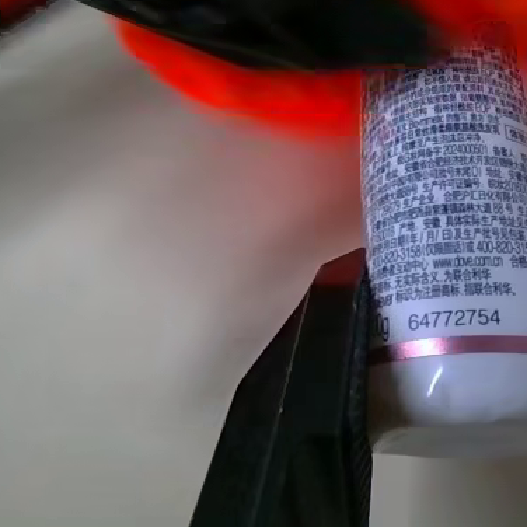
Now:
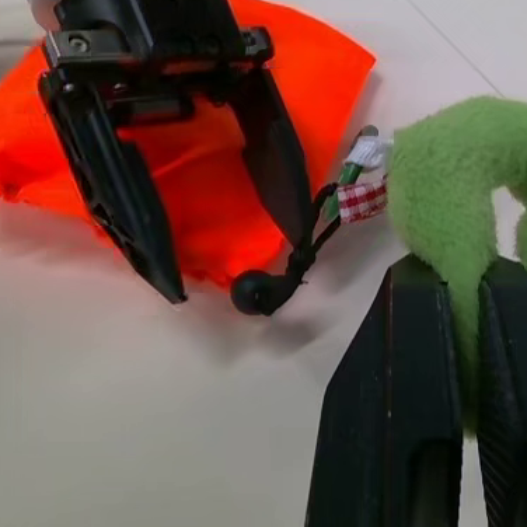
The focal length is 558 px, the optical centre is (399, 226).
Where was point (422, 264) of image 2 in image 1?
on the gripper
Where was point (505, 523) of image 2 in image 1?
on the gripper
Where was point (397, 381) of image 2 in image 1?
on the gripper
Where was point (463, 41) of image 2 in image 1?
out of view
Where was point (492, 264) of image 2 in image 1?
on the gripper
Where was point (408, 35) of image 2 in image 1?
out of view
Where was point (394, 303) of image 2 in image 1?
on the gripper
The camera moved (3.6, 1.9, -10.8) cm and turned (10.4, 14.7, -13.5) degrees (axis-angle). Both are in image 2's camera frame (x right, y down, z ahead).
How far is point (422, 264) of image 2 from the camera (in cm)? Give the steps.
In image 1: it moves with the camera, so can't triangulate
Depth ≈ 8.3 cm
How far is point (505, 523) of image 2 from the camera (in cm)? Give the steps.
In image 1: it moves with the camera, so can't triangulate
Depth ≈ 6.5 cm
